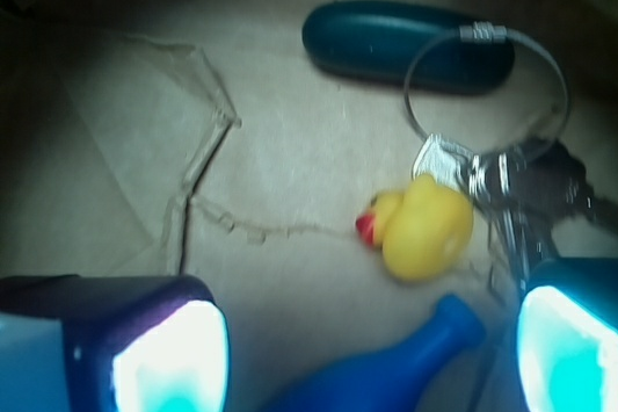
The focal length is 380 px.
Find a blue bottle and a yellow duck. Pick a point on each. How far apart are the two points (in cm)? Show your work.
Blue bottle: pixel (383, 373), depth ≈ 11.0 cm
Yellow duck: pixel (423, 225), depth ≈ 10.9 cm
Gap across the image ≈ 4.5 cm
Depth gap = 11.0 − 10.9 = 0.1 cm
Total distance = √(gap across the image² + depth gap²) = √(4.5² + 0.1²) = 4.5 cm
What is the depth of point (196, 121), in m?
0.137
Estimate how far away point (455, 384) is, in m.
0.119
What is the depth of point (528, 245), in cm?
12.6
